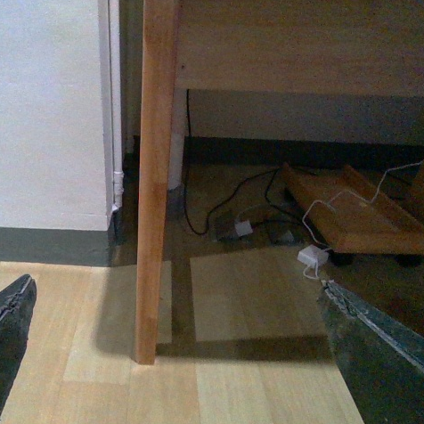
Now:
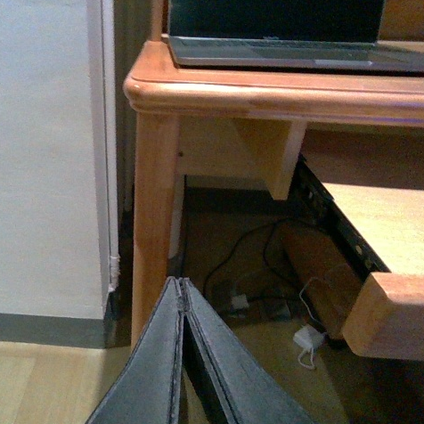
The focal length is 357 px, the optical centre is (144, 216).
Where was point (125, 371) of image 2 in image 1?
on the gripper
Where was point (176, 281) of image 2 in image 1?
on the gripper
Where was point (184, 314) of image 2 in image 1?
on the gripper
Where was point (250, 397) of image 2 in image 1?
on the gripper
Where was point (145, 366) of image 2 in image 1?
on the gripper
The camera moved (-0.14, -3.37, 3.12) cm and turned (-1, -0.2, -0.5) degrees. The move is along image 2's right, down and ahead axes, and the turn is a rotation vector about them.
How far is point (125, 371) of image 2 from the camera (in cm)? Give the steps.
In image 1: it moves with the camera, so can't triangulate
Depth ≈ 6.6 cm
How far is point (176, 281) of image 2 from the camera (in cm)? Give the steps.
In image 1: it moves with the camera, so can't triangulate
Depth ≈ 9.6 cm
